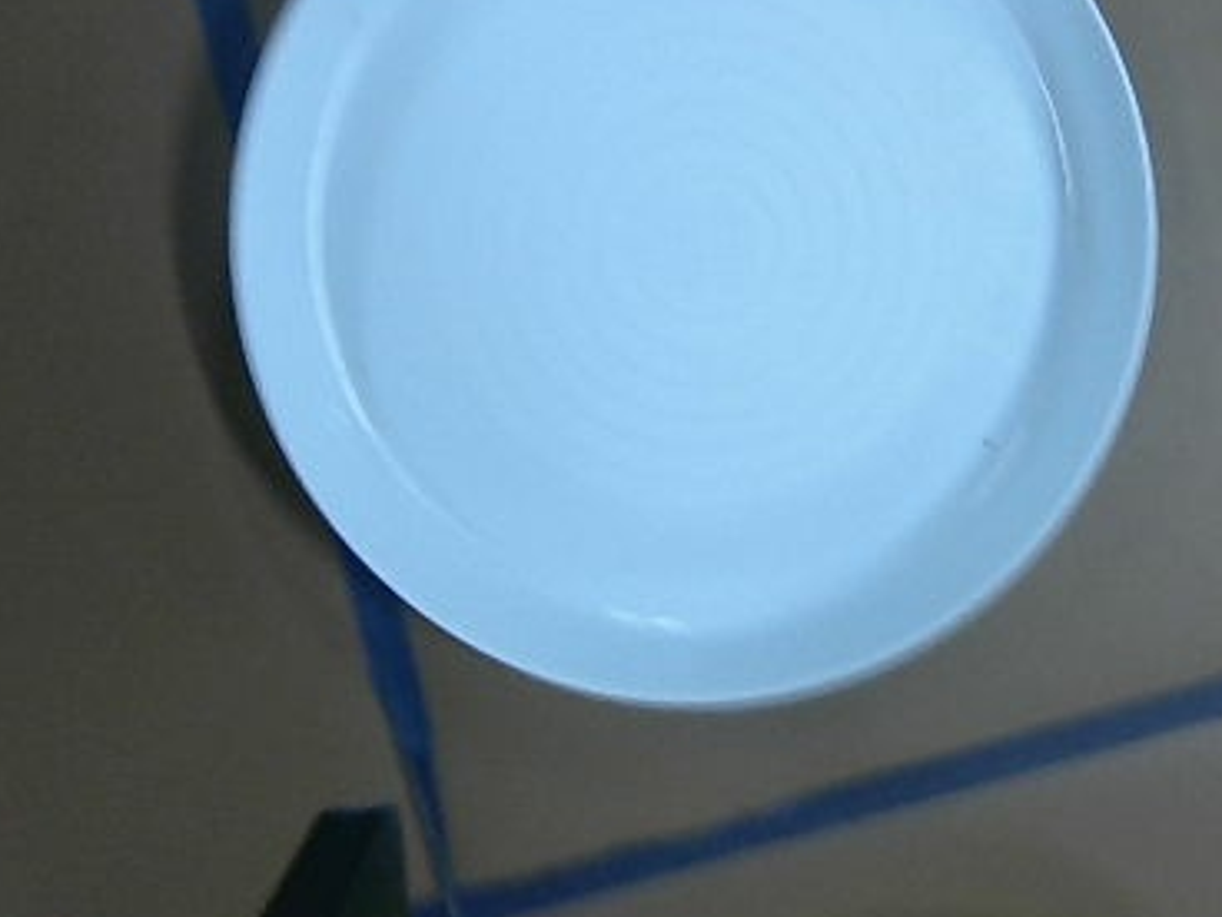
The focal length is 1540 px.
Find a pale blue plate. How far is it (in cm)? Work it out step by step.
Location: (695, 227)
Opposite edges: (230, 235), (1157, 235)
Apparent size = 1157 − 230 = 927 px
Real size ≈ 19.6 cm
Depth = focal length × real size / apparent size = 1540 × 19.6 / 927 = 32.6 cm
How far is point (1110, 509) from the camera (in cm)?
35.1
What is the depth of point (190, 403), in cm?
31.9
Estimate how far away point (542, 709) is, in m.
0.337
